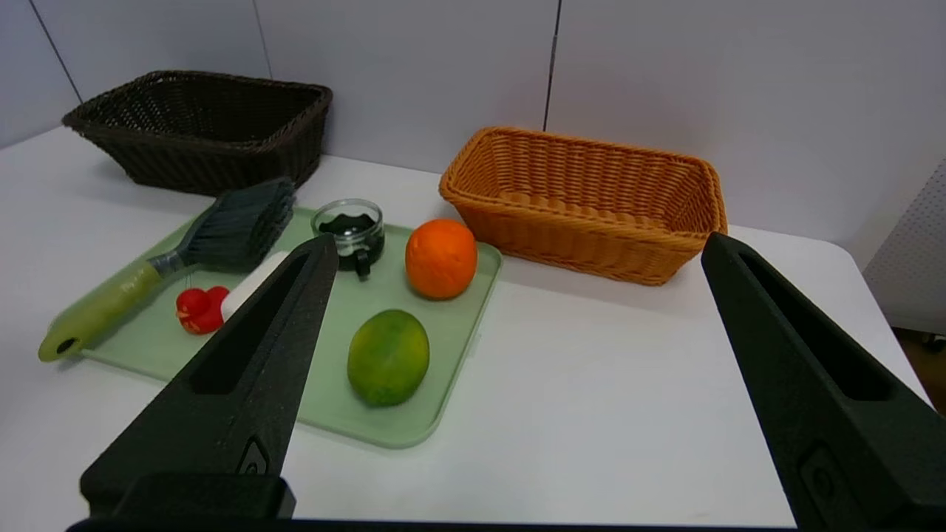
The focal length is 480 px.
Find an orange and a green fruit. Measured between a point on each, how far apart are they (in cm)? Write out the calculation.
Orange: pixel (441, 244), depth ≈ 45.3 cm
Green fruit: pixel (389, 349), depth ≈ 36.4 cm
Offset in the image plane ≈ 9.0 cm
Depth offset = 45.3 − 36.4 = 8.9 cm
Total distance = √(offset in the image plane² + depth offset²) = √(9.0² + 8.9²) = 12.7 cm
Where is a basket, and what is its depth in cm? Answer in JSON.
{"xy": [586, 202], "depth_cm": 63.0}
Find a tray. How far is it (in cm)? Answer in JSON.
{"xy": [149, 346], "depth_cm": 42.9}
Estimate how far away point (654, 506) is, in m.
0.341
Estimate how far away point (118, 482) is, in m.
0.064
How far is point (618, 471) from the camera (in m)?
0.361
